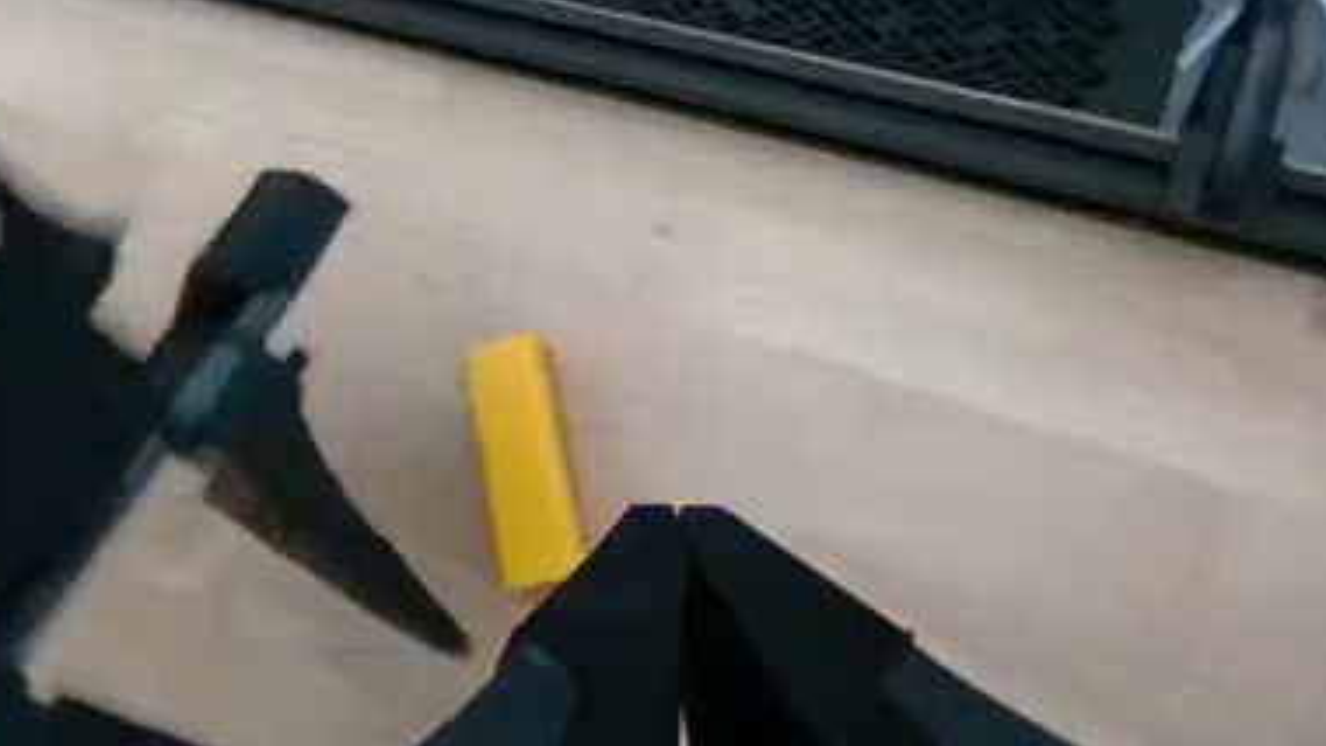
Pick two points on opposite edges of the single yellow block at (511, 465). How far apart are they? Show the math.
Actual size ≈ 2.8 cm
Edges: (475, 472), (568, 455)
Apparent size = √((568 − 475)² + (472 − 455)²) = 95 px
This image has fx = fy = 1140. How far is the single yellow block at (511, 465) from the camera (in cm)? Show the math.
Depth = focal length × actual size / apparent size = 1140 × 2.8 / 95 = 33.6 cm
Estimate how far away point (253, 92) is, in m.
0.419
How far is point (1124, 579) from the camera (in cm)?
29.6
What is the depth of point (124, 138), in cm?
43.2
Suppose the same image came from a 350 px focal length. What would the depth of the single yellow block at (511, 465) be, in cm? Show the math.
Depth = focal length × actual size / apparent size = 350 × 2.8 / 95 = 10.3 cm
